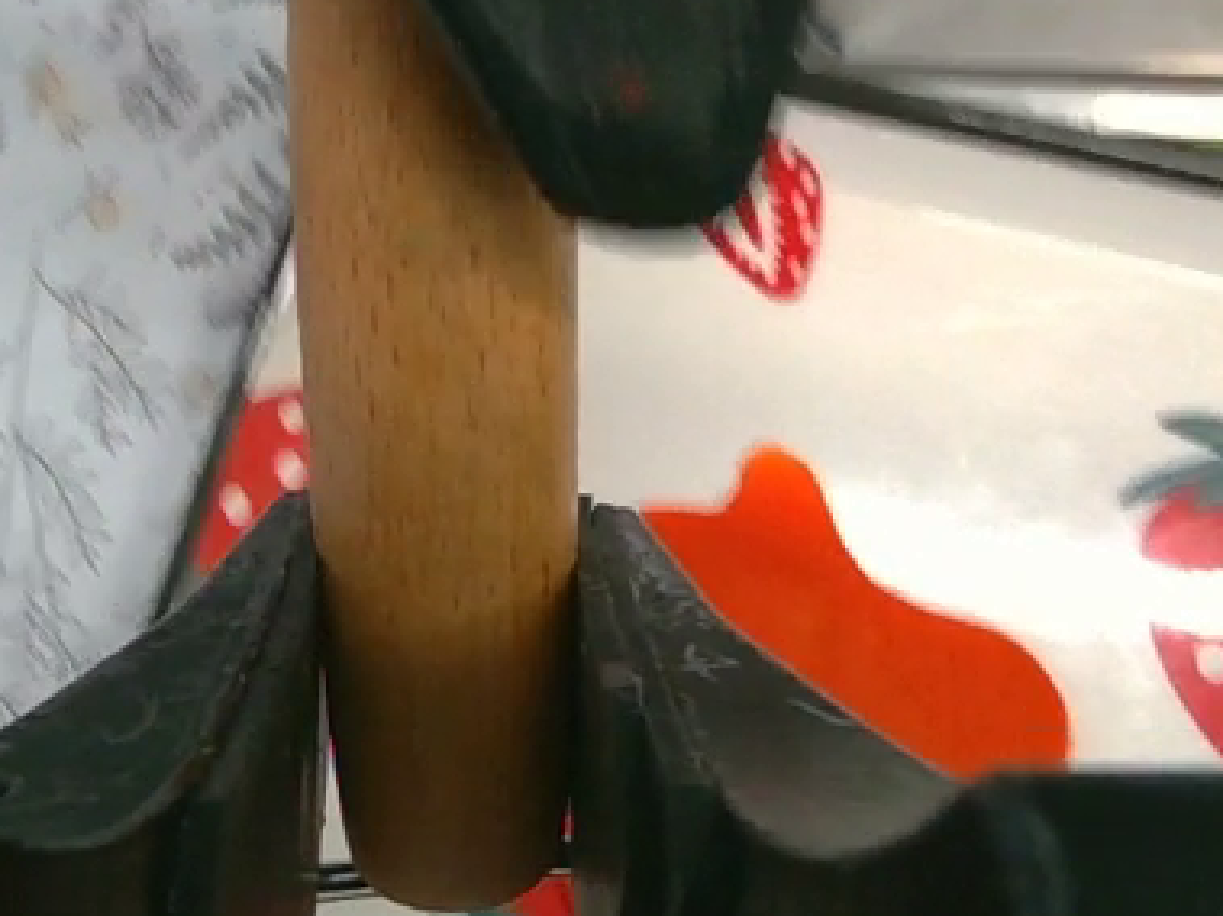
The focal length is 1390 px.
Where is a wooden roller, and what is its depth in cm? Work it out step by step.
Location: (430, 240)
Edges: (309, 388), (574, 379)
Size in the image = sqrt((574 - 309)^2 + (388 - 379)^2) = 265 px
Real size ≈ 2.2 cm
Distance = focal length * real size / size in the image = 1390 * 2.2 / 265 = 11.5 cm
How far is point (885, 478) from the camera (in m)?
0.31
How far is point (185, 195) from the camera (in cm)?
36.4
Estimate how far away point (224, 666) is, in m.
0.09
